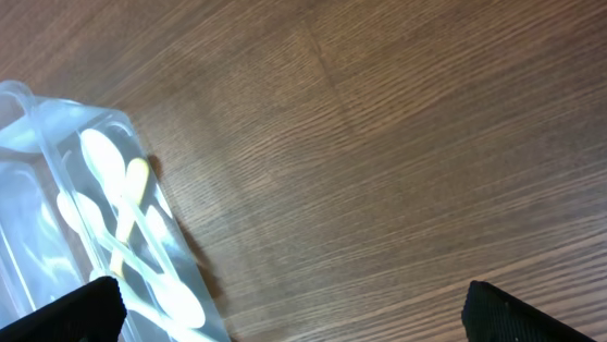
**At what distance from the camera does the spot at pixel <297, 307> appear?**
Approximately 11.4 inches

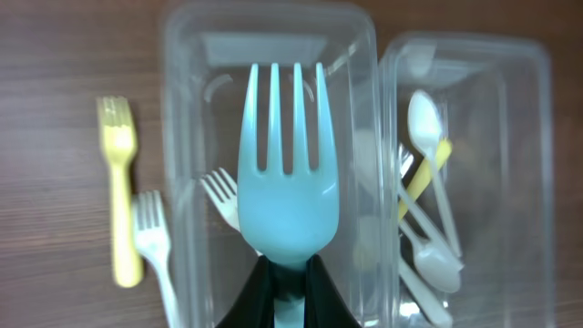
**At what distance from the camera does the spot at pixel <381, 229> appear?**
Approximately 11.9 inches

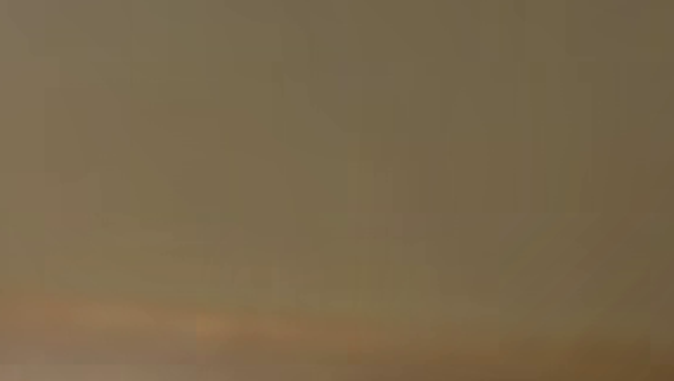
**At what distance from the camera does the spot at pixel <46, 341> appear?**
Approximately 34.0 inches

